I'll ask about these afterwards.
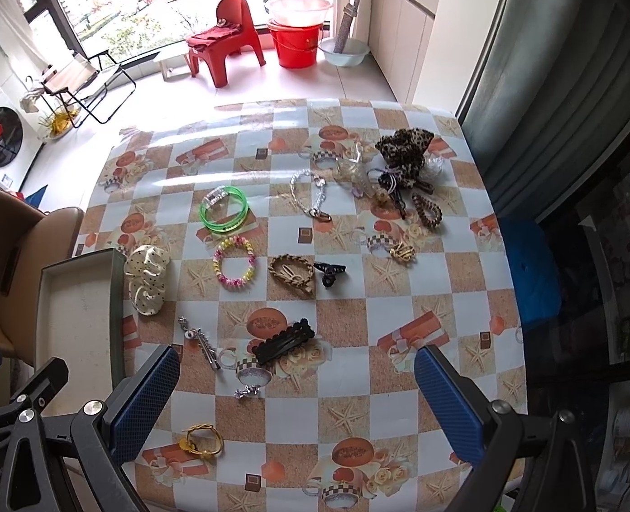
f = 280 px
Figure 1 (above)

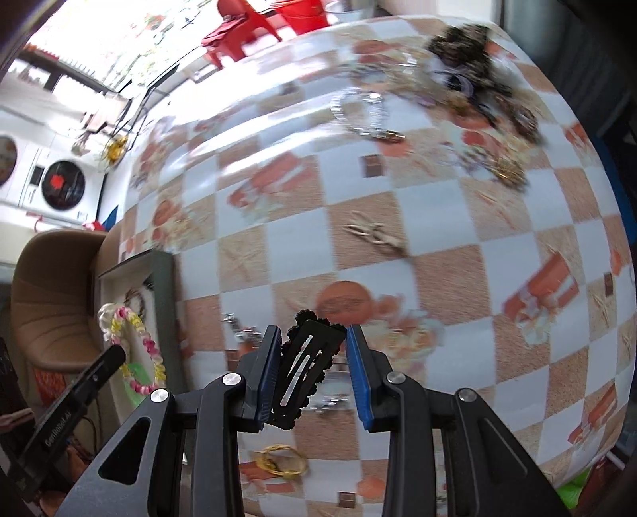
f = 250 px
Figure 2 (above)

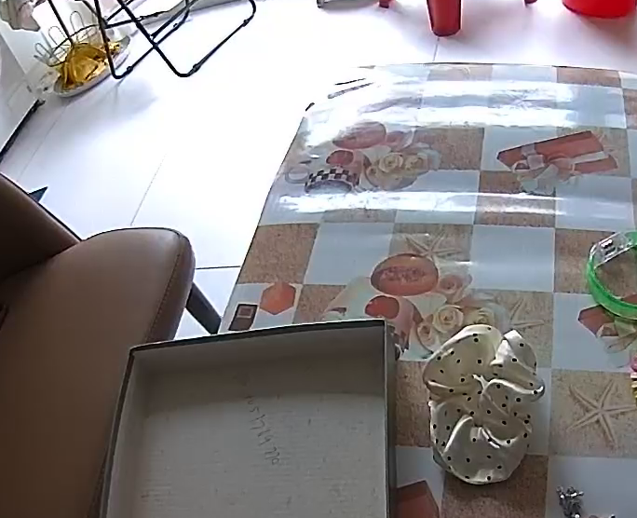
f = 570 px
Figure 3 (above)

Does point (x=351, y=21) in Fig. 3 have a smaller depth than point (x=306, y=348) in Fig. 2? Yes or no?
no
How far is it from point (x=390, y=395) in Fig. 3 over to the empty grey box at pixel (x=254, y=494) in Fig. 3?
4.6 inches
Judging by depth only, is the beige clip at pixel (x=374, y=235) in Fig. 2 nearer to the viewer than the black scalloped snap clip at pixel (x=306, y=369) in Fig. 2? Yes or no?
no
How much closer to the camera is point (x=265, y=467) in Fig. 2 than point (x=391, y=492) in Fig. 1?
1.8 inches
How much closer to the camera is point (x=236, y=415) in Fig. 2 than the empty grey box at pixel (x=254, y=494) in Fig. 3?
11.9 inches
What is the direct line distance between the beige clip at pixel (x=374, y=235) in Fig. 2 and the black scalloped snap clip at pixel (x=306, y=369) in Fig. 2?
5.2 inches
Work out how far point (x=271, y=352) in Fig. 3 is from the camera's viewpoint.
16.8 inches
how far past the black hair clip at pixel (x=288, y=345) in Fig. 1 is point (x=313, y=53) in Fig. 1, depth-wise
42.7 inches
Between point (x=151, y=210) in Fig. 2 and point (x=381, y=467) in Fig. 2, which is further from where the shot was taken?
point (x=151, y=210) in Fig. 2
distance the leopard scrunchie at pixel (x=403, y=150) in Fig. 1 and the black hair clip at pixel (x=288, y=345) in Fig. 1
13.5 inches
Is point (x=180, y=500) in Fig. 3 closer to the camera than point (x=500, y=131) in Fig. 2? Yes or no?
no
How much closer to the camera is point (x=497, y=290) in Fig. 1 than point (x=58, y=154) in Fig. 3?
61.7 inches
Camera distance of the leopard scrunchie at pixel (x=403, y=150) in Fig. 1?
16.3 inches
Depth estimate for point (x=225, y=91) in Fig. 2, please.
11.9 inches
